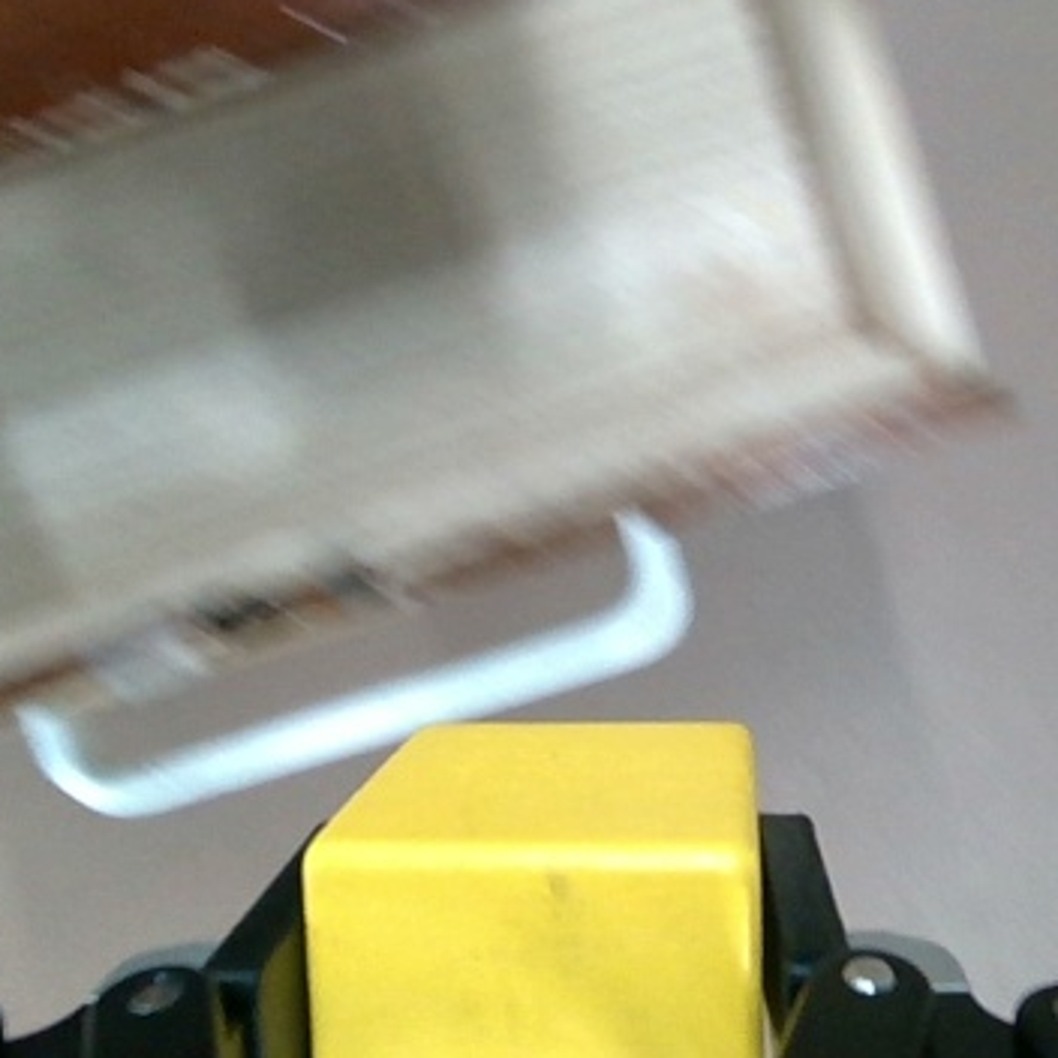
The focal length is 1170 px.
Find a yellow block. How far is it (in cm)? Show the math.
Location: (539, 891)
Opposite edges: (311, 943), (758, 943)
Size in pixels = 758 − 311 = 447 px
True size ≈ 4.9 cm
Depth = focal length × true size / size in pixels = 1170 × 4.9 / 447 = 12.8 cm
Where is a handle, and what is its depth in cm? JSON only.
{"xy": [638, 629], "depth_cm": 28.6}
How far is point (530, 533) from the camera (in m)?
0.273
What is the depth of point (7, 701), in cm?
25.6
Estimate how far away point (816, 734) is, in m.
0.429
